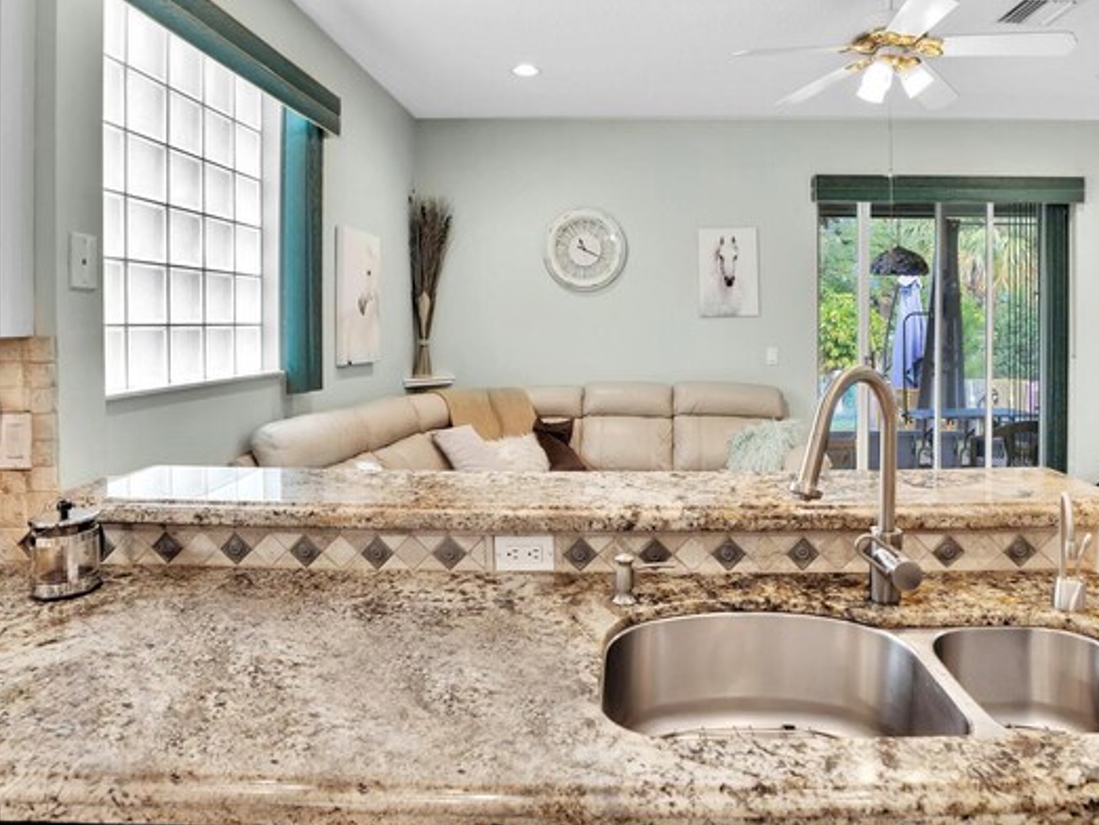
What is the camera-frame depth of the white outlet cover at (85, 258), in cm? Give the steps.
Edge pixels: (84, 233), (83, 291)
Real size parallel to the image plane ≈ 12.4 cm
Size in the image = √((84 - 83)² + (291 - 233)²) = 58 px
Focal length ≈ 770 px
Depth = focal length · real size / size in the image = 770 · 12.4 / 58 = 164.6 cm
